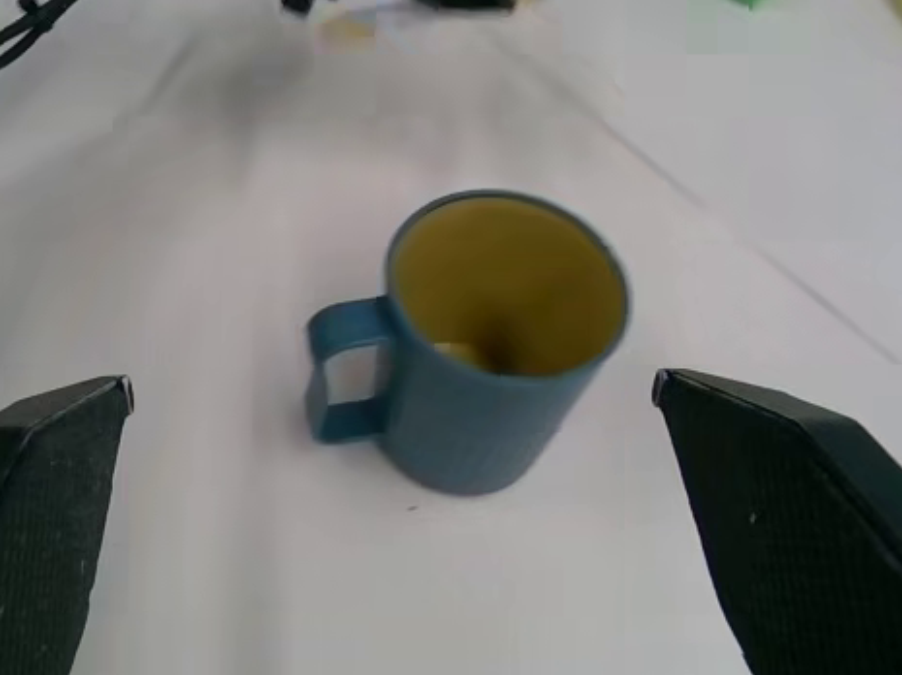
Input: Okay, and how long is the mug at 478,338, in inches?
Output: 4.3
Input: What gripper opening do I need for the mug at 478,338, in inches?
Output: 2.8
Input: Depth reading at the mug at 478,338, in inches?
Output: 12.1
